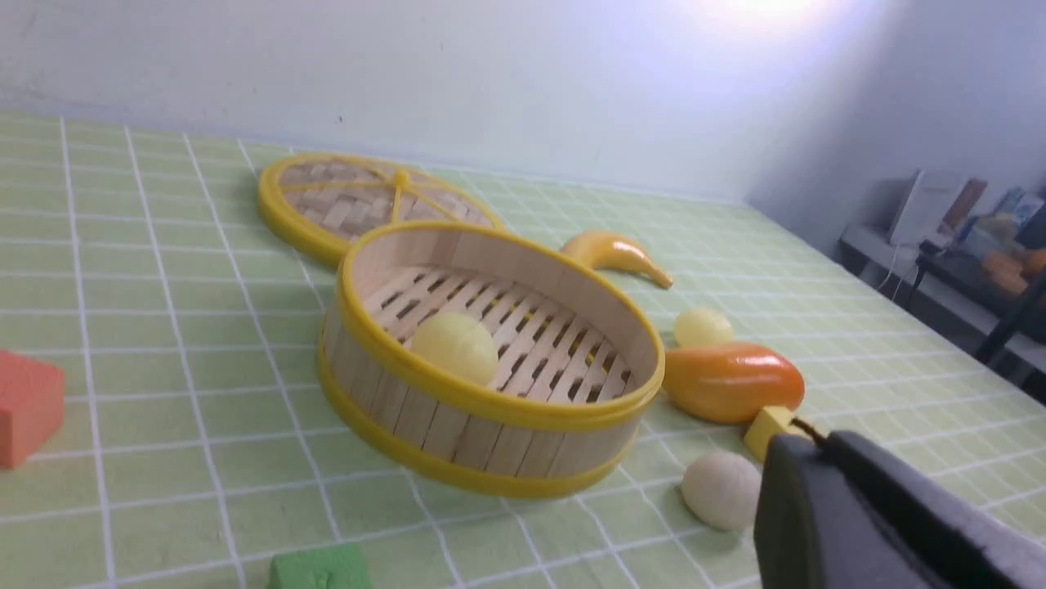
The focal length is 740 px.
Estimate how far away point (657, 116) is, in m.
0.960
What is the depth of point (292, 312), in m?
0.493
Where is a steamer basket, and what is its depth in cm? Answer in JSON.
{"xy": [525, 438], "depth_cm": 39.4}
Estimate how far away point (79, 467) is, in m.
0.337
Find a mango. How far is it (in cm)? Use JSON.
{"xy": [728, 379], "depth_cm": 52.9}
